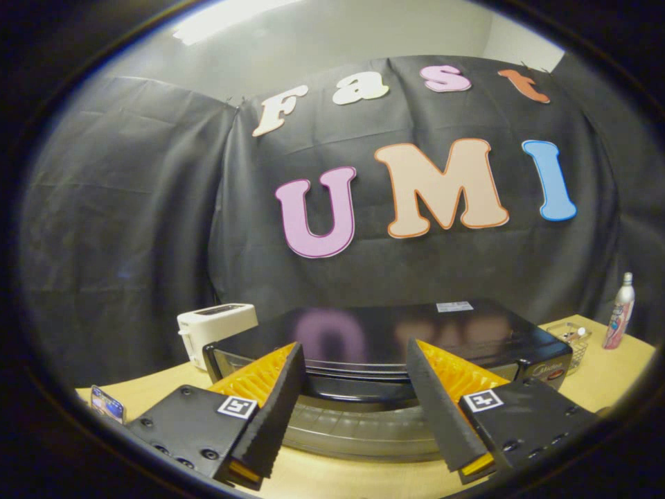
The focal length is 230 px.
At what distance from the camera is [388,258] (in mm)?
613

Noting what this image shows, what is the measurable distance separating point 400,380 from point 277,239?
0.709 m

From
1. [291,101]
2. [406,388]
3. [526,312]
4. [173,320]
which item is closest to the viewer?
[406,388]

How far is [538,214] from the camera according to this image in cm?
43.4

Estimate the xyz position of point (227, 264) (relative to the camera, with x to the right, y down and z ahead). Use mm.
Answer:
(-419, 63, 836)

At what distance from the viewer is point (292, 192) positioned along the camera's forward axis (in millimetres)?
762

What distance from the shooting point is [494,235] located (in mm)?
494

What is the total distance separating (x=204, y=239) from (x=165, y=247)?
17.9 centimetres

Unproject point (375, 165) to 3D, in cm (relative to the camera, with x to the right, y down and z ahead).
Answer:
(12.4, -29.3, 63.4)

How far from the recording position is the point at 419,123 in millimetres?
586

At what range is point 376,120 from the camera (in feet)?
2.134

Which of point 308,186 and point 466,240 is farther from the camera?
point 308,186

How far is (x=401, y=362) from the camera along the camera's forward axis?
14.6 centimetres

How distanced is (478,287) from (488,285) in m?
0.032

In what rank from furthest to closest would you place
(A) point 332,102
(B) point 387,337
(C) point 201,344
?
(A) point 332,102 → (C) point 201,344 → (B) point 387,337

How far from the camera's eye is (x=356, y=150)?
2.193 ft

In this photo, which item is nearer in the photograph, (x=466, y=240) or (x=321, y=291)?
(x=466, y=240)

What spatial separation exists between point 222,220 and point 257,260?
0.264 meters

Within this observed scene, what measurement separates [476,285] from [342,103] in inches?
34.55

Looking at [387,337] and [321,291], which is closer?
[387,337]

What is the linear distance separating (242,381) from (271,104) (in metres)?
1.251

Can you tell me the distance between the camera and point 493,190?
49.1 cm

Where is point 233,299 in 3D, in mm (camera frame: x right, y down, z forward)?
(-404, 226, 838)
